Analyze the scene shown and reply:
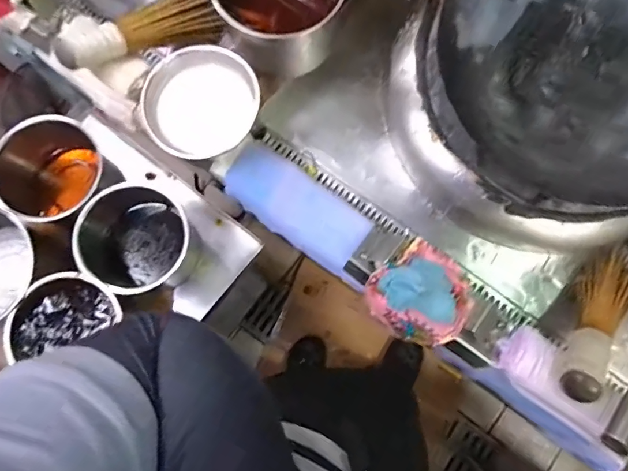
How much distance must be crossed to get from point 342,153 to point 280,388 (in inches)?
37.29

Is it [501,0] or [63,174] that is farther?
[63,174]

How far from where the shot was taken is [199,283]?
27.58 inches

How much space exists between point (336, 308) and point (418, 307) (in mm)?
873

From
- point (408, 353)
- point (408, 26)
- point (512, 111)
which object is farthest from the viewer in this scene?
point (408, 353)

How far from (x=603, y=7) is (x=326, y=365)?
1.190m

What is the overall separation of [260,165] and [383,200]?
0.729ft

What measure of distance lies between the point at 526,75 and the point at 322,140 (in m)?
0.340

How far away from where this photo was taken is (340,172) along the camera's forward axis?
2.487 feet

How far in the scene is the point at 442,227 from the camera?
2.461 feet

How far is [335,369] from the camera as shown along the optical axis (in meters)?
1.452

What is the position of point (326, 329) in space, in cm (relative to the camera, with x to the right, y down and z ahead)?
(4.5, 31.8, 146.5)

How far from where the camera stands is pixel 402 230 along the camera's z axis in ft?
2.448

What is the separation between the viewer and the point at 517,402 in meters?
0.645

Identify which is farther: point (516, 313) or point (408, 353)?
point (408, 353)

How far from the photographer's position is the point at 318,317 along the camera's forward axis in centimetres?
146.4

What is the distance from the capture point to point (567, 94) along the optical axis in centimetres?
65.4

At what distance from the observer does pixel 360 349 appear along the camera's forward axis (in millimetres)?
1446

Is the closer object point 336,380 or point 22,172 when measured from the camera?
point 22,172

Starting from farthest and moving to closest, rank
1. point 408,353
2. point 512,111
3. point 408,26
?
point 408,353
point 408,26
point 512,111

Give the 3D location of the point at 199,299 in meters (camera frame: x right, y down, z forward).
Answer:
(-0.180, 0.101, 0.690)

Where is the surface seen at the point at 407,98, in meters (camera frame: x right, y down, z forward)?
(0.151, -0.219, 0.697)

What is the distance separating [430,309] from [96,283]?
1.516 ft
